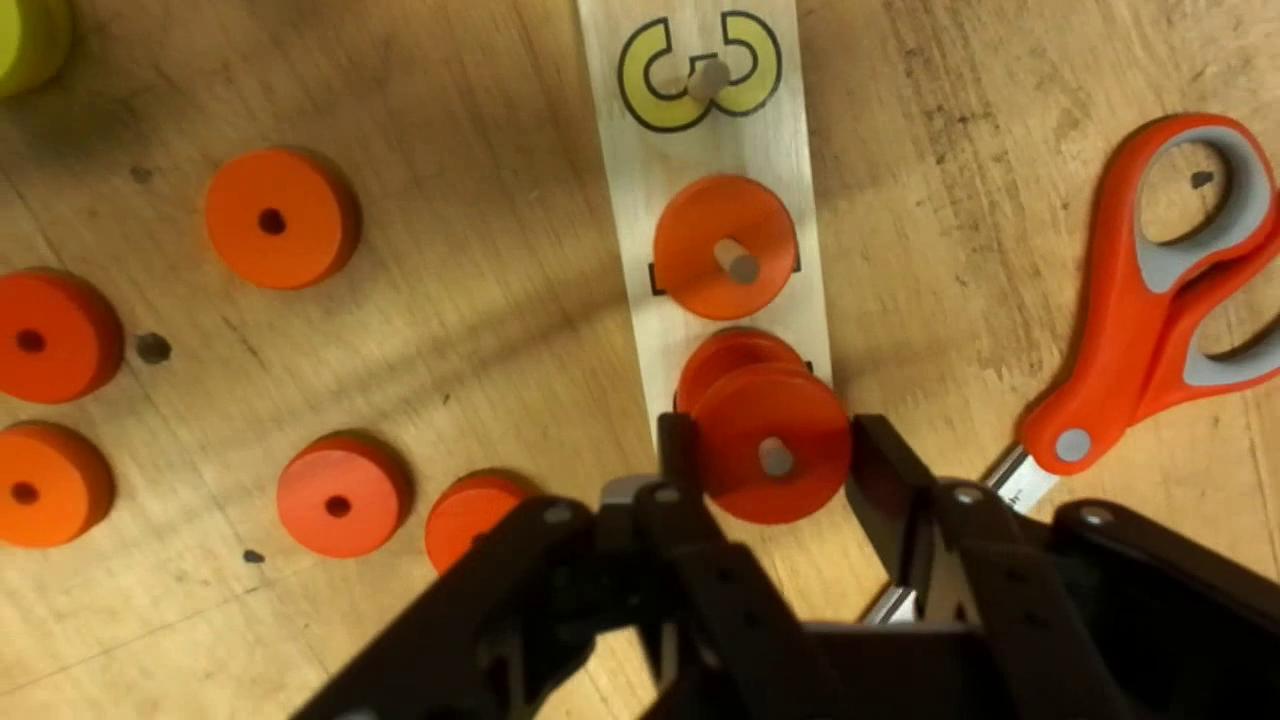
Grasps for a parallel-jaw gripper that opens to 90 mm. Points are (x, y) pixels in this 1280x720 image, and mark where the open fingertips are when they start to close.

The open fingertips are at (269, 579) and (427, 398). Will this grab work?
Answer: Yes

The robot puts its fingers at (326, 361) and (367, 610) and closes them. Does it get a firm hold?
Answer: Yes

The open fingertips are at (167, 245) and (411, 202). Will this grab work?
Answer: Yes

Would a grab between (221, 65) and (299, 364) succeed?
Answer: Yes

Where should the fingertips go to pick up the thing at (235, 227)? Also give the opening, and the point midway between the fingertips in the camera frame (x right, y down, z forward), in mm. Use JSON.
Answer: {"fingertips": [[253, 107], [320, 323]], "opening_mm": 59, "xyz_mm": [-97, -39, 200]}

